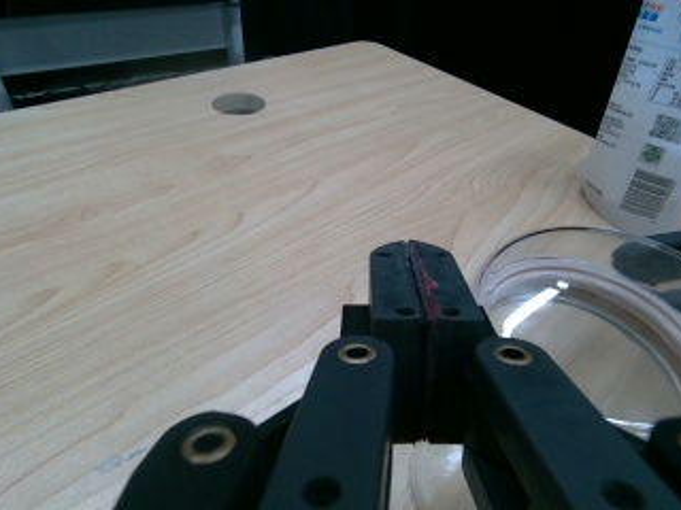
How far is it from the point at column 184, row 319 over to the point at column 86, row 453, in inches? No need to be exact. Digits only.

3

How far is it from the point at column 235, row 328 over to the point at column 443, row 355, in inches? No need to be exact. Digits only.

7

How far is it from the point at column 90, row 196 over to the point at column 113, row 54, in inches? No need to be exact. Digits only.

55

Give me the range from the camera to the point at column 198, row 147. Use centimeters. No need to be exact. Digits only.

38

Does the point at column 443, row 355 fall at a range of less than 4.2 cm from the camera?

no

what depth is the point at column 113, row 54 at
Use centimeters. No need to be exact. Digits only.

148

